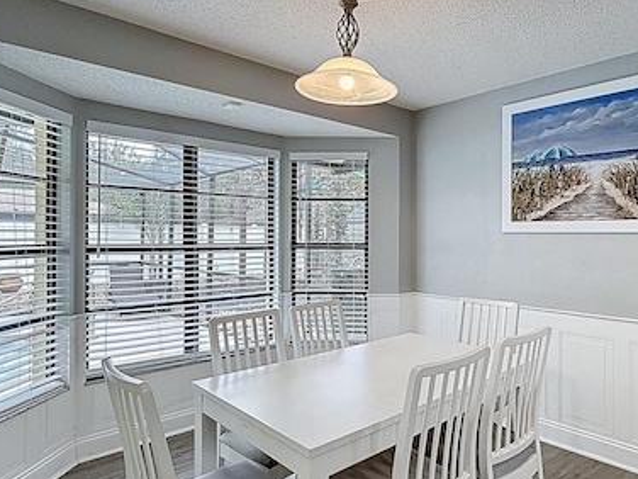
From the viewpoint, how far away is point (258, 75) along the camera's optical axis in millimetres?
3301

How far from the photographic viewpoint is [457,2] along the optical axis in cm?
233

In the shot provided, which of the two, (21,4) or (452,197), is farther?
(452,197)

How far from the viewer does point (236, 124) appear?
4.00 m

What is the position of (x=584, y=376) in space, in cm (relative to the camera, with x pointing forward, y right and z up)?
(305, 184, -94)

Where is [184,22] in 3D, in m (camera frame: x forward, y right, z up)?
(2.76, -0.72, 1.19)

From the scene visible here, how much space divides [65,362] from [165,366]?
66cm

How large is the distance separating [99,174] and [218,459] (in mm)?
2173

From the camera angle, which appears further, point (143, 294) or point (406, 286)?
point (406, 286)

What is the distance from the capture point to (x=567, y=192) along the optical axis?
3.15m

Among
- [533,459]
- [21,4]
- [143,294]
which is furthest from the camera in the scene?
[143,294]

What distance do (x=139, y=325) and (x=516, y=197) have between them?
9.65 feet

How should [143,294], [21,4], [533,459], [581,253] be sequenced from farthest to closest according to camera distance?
[143,294] > [581,253] > [21,4] > [533,459]

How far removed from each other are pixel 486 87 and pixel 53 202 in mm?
3148

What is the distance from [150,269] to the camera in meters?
3.70

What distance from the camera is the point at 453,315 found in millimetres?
3957

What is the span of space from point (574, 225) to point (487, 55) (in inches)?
51.1

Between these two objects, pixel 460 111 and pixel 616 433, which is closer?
pixel 616 433

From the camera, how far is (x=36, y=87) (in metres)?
3.05

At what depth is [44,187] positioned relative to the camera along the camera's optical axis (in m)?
3.22

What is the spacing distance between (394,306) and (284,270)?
1051 millimetres

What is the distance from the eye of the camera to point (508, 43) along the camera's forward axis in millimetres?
2790

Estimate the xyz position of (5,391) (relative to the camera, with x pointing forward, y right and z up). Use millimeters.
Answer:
(2865, -1684, -836)
